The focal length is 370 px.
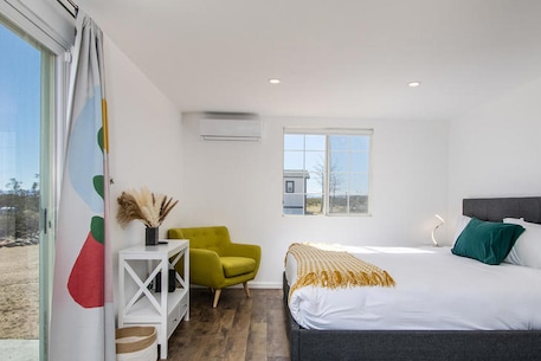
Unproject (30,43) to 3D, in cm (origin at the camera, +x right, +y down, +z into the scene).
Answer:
(-128, -73, 208)

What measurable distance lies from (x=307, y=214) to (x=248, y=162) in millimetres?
1088

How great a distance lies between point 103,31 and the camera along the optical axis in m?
2.71

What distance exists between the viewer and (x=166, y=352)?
2.67 meters

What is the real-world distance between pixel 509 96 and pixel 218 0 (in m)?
3.18

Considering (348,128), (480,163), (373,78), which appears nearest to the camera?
(373,78)

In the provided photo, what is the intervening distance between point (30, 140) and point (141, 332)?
60.1 inches

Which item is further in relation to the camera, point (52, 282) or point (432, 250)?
point (432, 250)

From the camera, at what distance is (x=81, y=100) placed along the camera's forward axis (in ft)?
7.34

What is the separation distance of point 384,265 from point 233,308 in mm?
1865

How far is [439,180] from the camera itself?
506 centimetres

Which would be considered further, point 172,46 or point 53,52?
point 172,46

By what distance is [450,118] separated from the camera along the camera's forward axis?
5005 mm

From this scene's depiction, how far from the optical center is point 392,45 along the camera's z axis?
108 inches

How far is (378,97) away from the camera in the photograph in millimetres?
4058

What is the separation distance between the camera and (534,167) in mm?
3285

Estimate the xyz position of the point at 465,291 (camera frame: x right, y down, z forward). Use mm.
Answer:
(1329, 757, 2390)

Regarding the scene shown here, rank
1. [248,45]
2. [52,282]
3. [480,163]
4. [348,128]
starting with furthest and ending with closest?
1. [348,128]
2. [480,163]
3. [248,45]
4. [52,282]

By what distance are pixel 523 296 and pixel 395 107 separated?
2.67 m

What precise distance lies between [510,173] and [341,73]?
2036 millimetres

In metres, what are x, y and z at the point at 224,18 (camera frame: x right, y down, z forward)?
(-0.29, -1.03, 2.40)

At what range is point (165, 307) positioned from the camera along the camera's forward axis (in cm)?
271

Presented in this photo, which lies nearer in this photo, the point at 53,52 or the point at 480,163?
the point at 53,52
